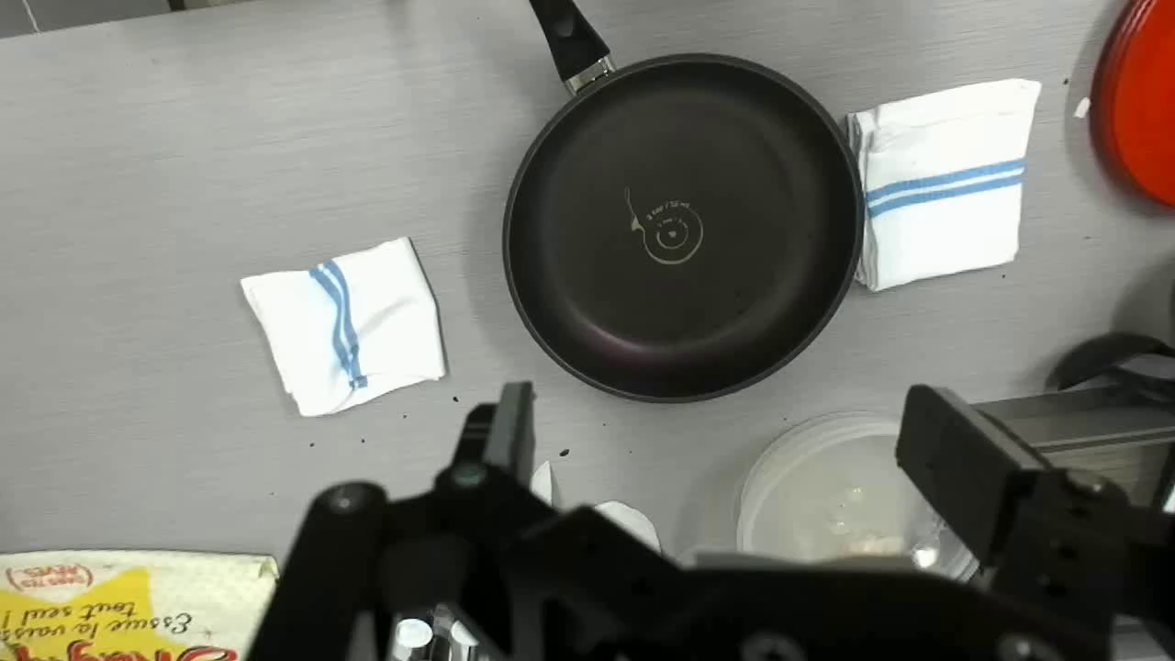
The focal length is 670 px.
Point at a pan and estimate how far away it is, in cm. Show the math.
Pixel: (687, 207)
Edge pixels: (511, 188), (861, 231)
Apparent size = √((861 - 511)² + (231 - 188)²) = 353 px
Physical size ≈ 29.6 cm
Distance from the camera = focal length × physical size / apparent size = 670 × 29.6 / 353 = 56.2 cm
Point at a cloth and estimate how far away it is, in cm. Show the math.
Pixel: (344, 313)
Edge pixels: (271, 351), (433, 298)
Apparent size = √((433 - 271)² + (351 - 298)²) = 170 px
Physical size ≈ 17.3 cm
Distance from the camera = focal length × physical size / apparent size = 670 × 17.3 / 170 = 68.2 cm
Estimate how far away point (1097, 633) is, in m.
0.08
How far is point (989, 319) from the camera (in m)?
0.68
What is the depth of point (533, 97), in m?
0.58
